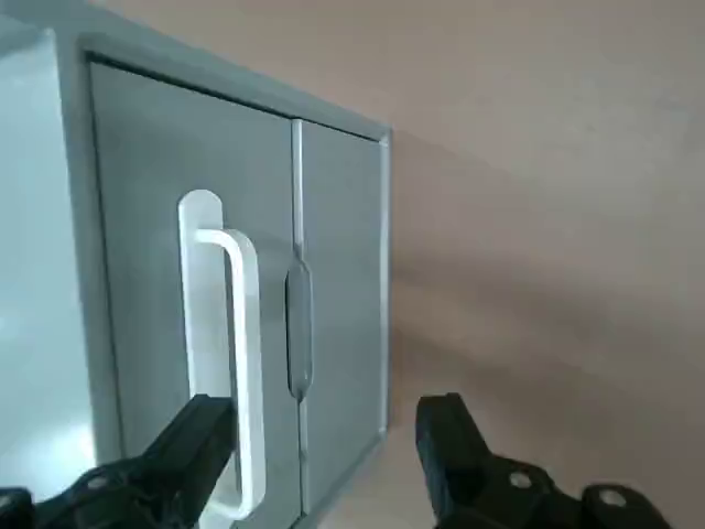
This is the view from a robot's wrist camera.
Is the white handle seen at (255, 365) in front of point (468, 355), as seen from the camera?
Yep
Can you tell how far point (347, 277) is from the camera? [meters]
About 0.389 m
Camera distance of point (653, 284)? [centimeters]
About 35.8 cm
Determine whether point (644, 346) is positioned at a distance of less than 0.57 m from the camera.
Yep
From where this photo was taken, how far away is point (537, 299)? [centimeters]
About 40.1 cm
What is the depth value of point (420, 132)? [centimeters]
About 43.0 cm
